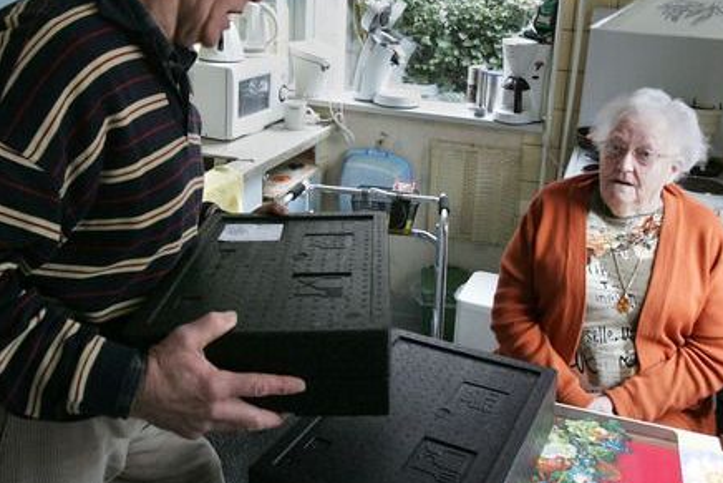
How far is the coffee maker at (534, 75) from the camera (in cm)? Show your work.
Endpoints: (527, 38), (519, 117)
Real span ~ 33.3 cm
Span in the image = sqrt((527 - 519)**2 + (117 - 38)**2) = 79 px
Focal length ~ 710 px
Depth = focal length * real span / span in the image = 710 * 33.3 / 79 = 299.3 cm
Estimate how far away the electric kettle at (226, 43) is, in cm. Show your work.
Endpoints: (197, 51), (244, 51)
Real span ~ 17.7 cm
Span in the image = 244 - 197 = 47 px
Depth = focal length * real span / span in the image = 710 * 17.7 / 47 = 267.4 cm
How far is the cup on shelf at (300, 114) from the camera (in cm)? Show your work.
Endpoints: (282, 119), (319, 119)
Real span ~ 15.8 cm
Span in the image = 319 - 282 = 37 px
Depth = focal length * real span / span in the image = 710 * 15.8 / 37 = 303.2 cm
